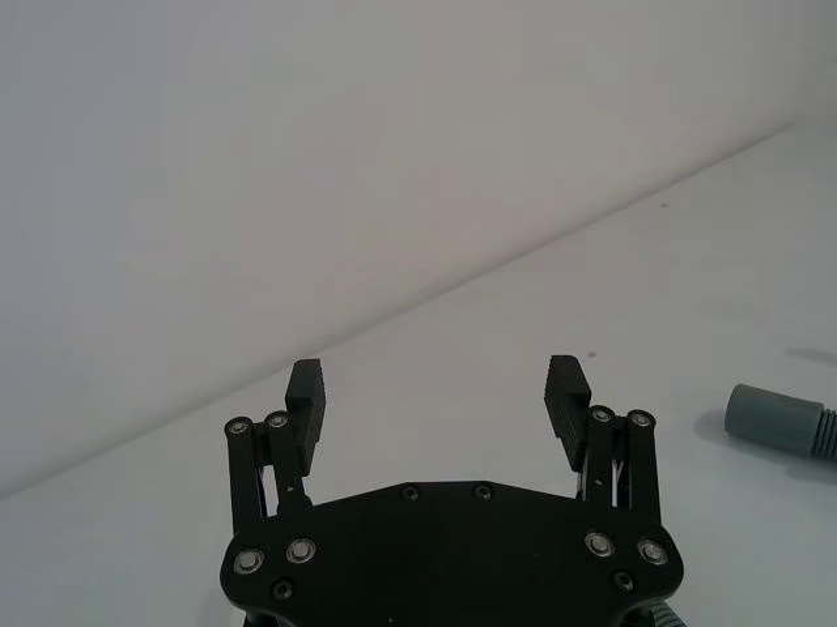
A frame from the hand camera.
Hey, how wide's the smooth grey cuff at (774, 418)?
2.5 cm.
